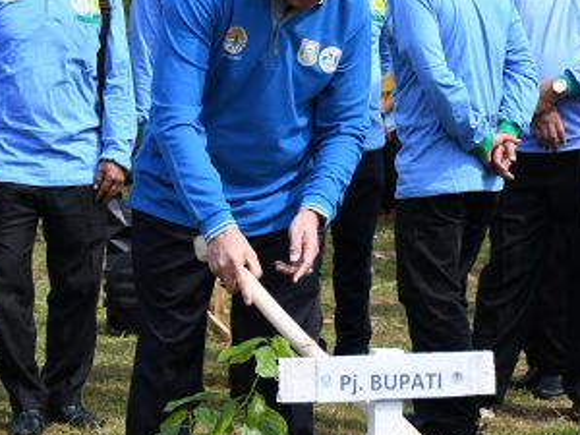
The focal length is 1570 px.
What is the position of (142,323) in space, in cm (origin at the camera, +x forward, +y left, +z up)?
(475, 45, -32)

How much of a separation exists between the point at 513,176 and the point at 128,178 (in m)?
1.90

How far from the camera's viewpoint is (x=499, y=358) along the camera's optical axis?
725cm

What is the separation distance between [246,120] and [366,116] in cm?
37

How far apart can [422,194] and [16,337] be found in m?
1.92

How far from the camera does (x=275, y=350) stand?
13.9 ft

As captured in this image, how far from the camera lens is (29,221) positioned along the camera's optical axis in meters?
7.03

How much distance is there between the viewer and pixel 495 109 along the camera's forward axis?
6.78 m

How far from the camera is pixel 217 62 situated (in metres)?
4.54

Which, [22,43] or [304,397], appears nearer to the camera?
[304,397]

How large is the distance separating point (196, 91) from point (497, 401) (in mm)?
3713

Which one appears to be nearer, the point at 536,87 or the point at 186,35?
the point at 186,35

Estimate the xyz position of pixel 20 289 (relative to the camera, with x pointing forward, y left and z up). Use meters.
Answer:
(6.95, 1.20, -0.32)

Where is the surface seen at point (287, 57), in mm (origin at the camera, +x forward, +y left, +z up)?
(4556, 9, 463)

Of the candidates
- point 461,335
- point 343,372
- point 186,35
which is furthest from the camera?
point 461,335

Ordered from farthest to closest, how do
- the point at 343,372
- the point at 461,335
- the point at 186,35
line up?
the point at 461,335 → the point at 186,35 → the point at 343,372

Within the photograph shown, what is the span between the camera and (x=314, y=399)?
3.11 metres

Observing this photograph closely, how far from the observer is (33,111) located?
22.8 feet

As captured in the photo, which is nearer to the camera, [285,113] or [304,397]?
[304,397]

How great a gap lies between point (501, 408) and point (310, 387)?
4.78 m

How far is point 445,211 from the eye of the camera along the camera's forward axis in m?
6.65

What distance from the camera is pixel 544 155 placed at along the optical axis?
7384 millimetres

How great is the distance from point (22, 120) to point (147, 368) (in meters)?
2.50
